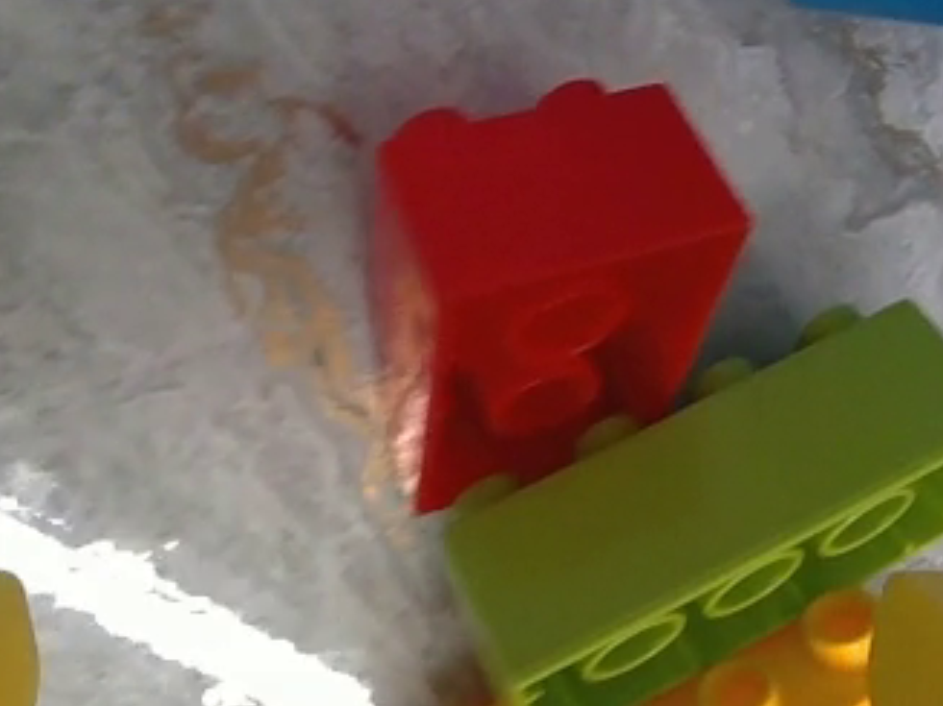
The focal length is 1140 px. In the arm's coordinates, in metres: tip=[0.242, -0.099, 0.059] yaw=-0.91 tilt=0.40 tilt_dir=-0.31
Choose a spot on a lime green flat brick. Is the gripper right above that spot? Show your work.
Lime green flat brick: at (725, 514)
Spot straight below the gripper: (321, 419)
Offset right in the image ≈ 0.037 m
Offset up in the image ≈ -0.005 m
Image right, in the arm's axes = (cos(yaw), sin(yaw)) = (cos(-0.91), sin(-0.91)) = (0.614, -0.790)
Image up, in the arm's axes = (-sin(yaw), cos(yaw)) = (0.790, 0.614)
Move = offset right · image right + offset up · image up = 0.037 · (0.614, -0.790) + (-0.005) · (0.790, 0.614) = (0.019, -0.032) m
New position = tip + move = (0.242, -0.099) + (0.019, -0.032) = (0.261, -0.131) m
Length of the move = √(0.019² + (-0.032)²) = 0.037 m
Lined up (within 0.02 m)? 0.037 ≥ 0.02, so no
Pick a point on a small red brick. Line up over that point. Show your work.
Small red brick: at (552, 283)
Spot straight below the gripper: (321, 419)
Offset right in the image ≈ 0.014 m
Offset up in the image ≈ 0.025 m
Image right, in the arm's axes = (cos(yaw), sin(yaw)) = (cos(-0.91), sin(-0.91)) = (0.614, -0.790)
Image up, in the arm's axes = (-sin(yaw), cos(yaw)) = (0.790, 0.614)
Move = offset right · image right + offset up · image up = 0.014 · (0.614, -0.790) + 0.025 · (0.790, 0.614) = (0.028, 0.004) m
New position = tip + move = (0.242, -0.099) + (0.028, 0.004) = (0.270, -0.095) m
Length of the move = √(0.028² + 0.004²) = 0.028 m
Lined up already (within 0.02 m)? 0.028 ≥ 0.02, so no
